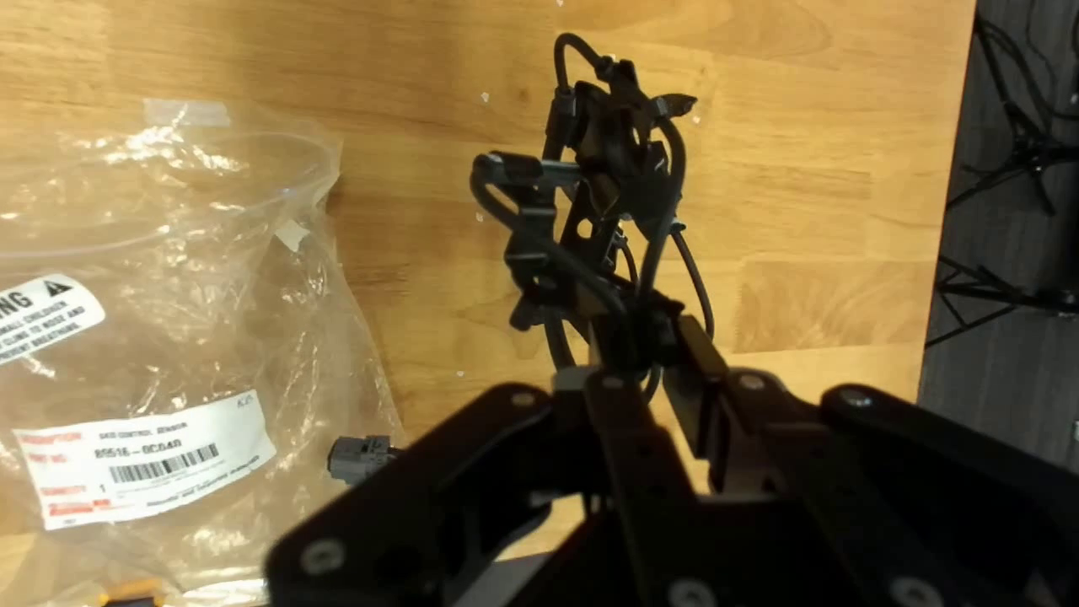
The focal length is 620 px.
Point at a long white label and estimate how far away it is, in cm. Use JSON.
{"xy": [148, 460], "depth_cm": 27.8}
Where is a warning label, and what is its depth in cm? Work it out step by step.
Pixel: (45, 318)
Edges: (28, 282), (54, 343)
Size in pixels = sqrt((54 - 28)^2 + (343 - 282)^2) = 66 px
Actual size: about 2.6 cm
Depth = focal length * actual size / size in pixels = 620 * 2.6 / 66 = 24.4 cm
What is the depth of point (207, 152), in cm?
34.8
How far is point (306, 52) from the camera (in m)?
0.359
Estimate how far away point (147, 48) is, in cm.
33.1
